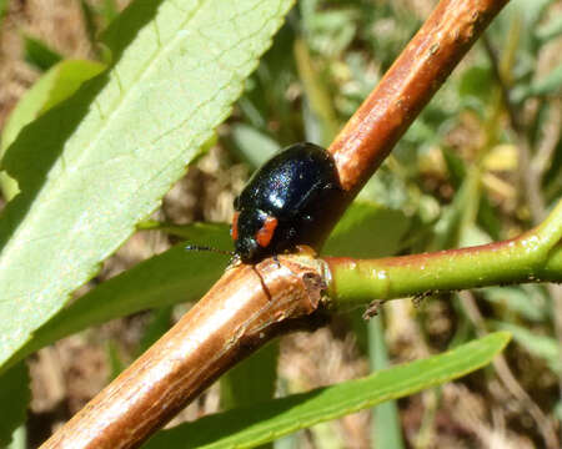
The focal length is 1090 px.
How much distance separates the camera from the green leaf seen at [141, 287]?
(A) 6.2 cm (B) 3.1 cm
A

